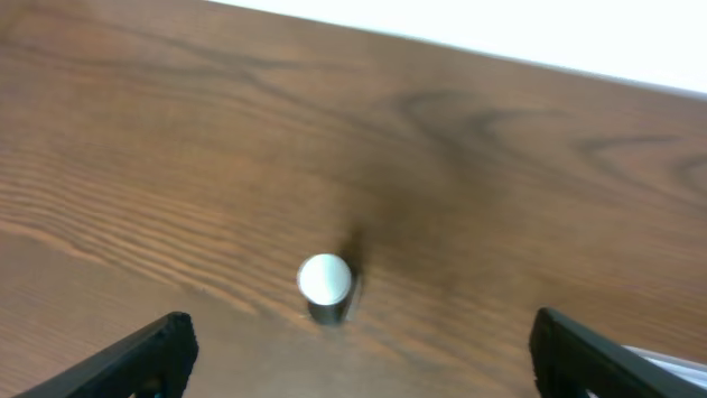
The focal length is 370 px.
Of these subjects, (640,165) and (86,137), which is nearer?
(640,165)

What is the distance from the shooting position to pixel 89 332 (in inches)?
12.83

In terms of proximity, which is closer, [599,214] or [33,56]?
[599,214]

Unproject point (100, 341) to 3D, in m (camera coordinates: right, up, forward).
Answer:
(-0.227, -0.127, 0.322)

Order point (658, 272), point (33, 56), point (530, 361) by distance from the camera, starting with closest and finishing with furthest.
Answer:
point (530, 361)
point (658, 272)
point (33, 56)

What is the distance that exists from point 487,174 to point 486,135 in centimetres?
4.6

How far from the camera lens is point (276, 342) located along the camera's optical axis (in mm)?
315

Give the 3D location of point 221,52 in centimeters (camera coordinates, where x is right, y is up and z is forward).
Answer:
(-16.2, 18.0, 44.4)

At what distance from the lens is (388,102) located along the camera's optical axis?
404 mm

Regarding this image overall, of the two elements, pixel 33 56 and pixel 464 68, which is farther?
pixel 33 56

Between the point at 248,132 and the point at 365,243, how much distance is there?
0.587 feet

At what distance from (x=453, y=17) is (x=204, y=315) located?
0.393 meters

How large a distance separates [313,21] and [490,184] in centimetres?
29.4

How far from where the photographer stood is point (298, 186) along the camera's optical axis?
37.1cm

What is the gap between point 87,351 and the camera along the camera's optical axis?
0.319 meters

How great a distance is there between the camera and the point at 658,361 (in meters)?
0.294

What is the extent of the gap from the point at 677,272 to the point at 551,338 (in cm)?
34.0

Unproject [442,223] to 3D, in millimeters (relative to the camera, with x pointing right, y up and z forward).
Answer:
(85, -24, 349)

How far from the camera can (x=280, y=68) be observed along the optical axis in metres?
0.429

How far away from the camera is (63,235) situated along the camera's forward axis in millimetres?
363

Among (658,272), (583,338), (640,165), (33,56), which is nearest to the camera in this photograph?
(583,338)

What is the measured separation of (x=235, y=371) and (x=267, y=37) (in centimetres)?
37.4

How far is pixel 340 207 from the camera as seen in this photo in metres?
0.360
